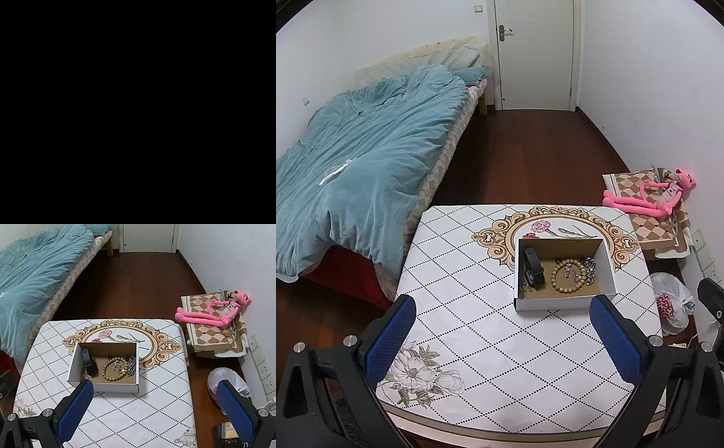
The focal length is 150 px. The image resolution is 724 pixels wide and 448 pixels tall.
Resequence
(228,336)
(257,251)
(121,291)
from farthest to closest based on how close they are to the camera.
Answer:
(121,291) > (228,336) > (257,251)

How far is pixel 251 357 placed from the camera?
0.684 metres

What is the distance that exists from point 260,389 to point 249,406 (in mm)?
822

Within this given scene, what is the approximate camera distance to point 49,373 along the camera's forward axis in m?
0.419

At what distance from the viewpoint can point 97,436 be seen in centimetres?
30.7

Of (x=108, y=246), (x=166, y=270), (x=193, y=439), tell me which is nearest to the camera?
(x=193, y=439)

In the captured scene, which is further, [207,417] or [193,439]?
[207,417]

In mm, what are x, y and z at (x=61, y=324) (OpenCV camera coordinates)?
(-315, -49, 558)

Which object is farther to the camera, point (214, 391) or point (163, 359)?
point (214, 391)

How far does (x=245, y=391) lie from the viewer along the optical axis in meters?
0.592

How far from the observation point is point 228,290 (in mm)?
903

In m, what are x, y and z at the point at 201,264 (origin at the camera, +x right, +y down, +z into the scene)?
(0.648, -0.765, 1.349)

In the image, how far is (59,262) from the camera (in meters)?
0.725

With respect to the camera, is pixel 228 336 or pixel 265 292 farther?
pixel 228 336

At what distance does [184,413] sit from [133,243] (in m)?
2.445

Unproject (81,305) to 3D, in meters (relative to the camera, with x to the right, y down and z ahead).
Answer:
(-0.543, -0.285, 1.326)

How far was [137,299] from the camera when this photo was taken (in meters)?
1.361

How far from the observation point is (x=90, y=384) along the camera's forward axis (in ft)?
0.353

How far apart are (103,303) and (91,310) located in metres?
0.140

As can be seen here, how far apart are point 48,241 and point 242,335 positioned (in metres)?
2.149

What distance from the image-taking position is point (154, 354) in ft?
1.512

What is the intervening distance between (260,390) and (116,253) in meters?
2.552

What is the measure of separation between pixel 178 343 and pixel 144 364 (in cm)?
13.5
